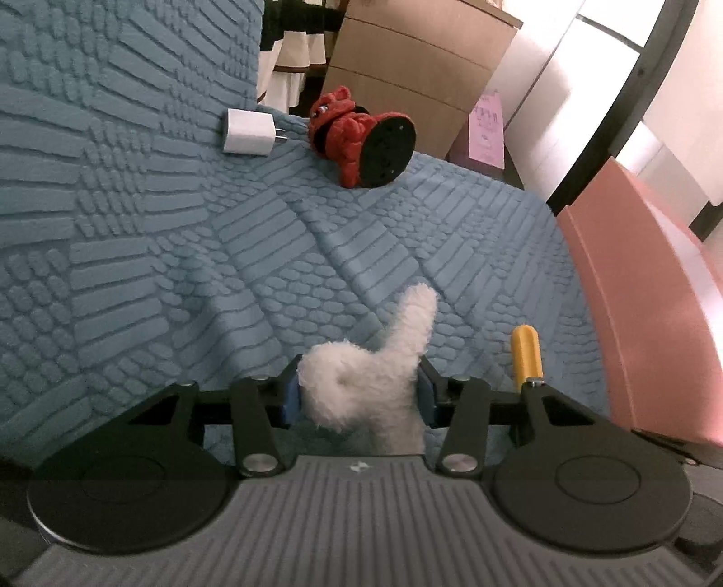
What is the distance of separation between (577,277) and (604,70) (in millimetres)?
914

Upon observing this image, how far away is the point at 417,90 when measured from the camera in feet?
2.58

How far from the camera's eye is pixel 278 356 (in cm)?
18.4

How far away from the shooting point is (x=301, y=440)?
0.16 metres

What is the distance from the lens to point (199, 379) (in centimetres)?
16.3

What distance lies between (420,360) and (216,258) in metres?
0.15

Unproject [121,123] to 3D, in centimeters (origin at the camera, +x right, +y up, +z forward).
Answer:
(-12.8, 8.5, 13.0)

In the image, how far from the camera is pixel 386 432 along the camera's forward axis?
132 mm

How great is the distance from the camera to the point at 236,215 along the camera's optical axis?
236 mm

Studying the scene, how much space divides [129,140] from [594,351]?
38.6 cm

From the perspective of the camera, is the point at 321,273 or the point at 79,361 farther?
the point at 321,273

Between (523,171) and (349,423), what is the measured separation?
124.8cm

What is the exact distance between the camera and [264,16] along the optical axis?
313mm

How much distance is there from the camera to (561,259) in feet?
1.04

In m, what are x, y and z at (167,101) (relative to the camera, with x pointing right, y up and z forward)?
(-0.124, 0.116, 0.166)

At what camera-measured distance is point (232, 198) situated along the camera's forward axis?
24.6cm

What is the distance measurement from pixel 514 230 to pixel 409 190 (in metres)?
0.12

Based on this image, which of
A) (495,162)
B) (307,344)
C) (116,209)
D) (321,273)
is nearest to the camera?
(116,209)

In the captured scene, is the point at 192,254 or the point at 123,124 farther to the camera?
the point at 192,254

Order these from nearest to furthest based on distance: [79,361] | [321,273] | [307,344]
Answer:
[79,361], [307,344], [321,273]

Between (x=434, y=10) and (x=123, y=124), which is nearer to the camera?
(x=123, y=124)

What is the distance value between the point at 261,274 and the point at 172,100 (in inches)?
5.32

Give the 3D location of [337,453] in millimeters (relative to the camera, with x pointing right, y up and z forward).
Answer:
(-13, -90, 163)
